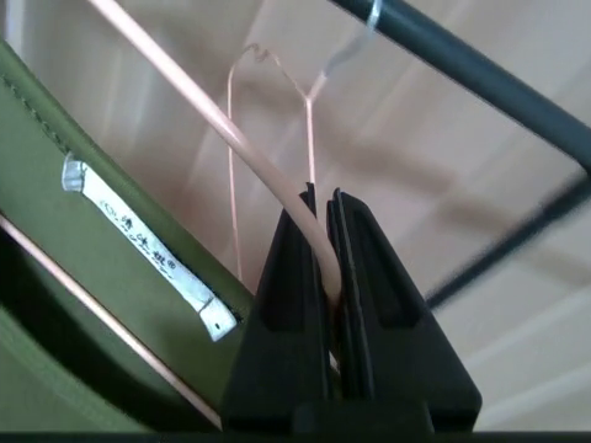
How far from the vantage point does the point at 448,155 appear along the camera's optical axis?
0.528 m

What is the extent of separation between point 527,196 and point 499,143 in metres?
0.109

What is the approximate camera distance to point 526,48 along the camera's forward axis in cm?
42.1

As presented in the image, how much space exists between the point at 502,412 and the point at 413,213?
27.40 inches

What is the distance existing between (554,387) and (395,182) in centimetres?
65.7

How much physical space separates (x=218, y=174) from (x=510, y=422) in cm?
94.5

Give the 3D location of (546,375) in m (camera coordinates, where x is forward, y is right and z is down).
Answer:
(0.845, 0.535, 0.330)

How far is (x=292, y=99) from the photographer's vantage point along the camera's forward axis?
1.665 ft

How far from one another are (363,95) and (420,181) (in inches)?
6.08

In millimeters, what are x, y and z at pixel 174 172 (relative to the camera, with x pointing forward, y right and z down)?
(651, -197, -79)

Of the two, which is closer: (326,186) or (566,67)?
(566,67)

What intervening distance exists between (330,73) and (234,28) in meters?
0.121

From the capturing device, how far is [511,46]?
421 mm

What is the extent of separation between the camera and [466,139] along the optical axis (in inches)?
20.01

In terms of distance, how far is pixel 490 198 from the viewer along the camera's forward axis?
1.889ft

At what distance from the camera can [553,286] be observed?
28.32 inches

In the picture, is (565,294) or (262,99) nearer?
(262,99)

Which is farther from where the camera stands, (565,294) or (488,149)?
(565,294)

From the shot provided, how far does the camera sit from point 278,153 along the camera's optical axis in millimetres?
576

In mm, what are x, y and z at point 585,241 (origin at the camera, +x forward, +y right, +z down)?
(640, 468, 33)

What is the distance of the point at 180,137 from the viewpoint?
0.598 meters
